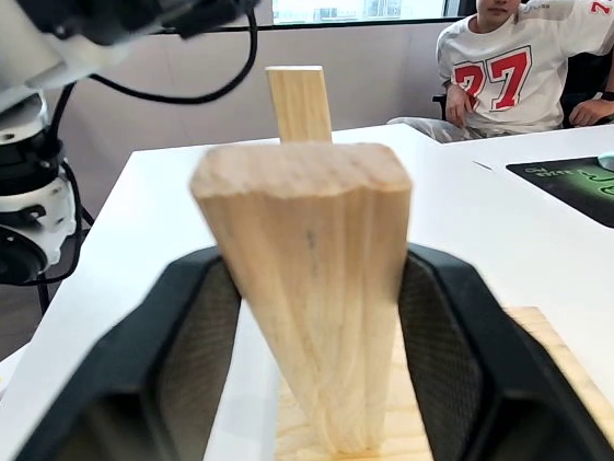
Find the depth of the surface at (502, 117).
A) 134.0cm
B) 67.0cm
A)
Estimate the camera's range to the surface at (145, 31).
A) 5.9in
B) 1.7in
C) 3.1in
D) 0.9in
A)
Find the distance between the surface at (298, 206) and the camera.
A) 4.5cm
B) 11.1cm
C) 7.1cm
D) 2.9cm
C)
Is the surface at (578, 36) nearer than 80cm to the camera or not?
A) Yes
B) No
B)
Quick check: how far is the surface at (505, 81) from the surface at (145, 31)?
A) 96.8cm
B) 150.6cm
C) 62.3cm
B)
